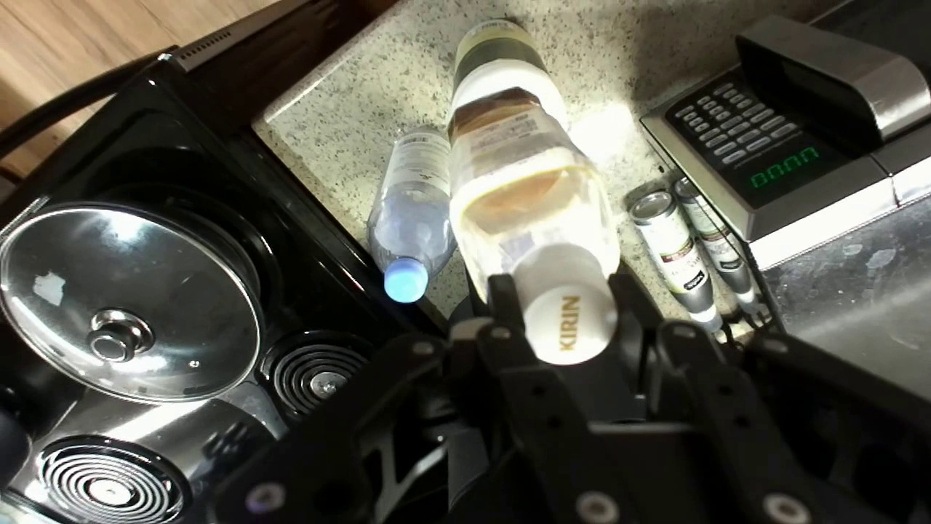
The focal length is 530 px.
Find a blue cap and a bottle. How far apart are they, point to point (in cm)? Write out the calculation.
Blue cap: at (405, 271), depth: about 39.1 cm
Bottle: at (532, 219), depth: about 18.5 cm
Offset across the image: about 7.2 cm
Depth offset = 39.1 - 18.5 = 20.6 cm
Total distance = sqrt(offset across the image^2 + depth offset^2) = sqrt(7.2^2 + 20.6^2) = 21.8 cm
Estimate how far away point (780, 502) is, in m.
0.070
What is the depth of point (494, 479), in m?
0.086
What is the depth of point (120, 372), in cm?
62.1
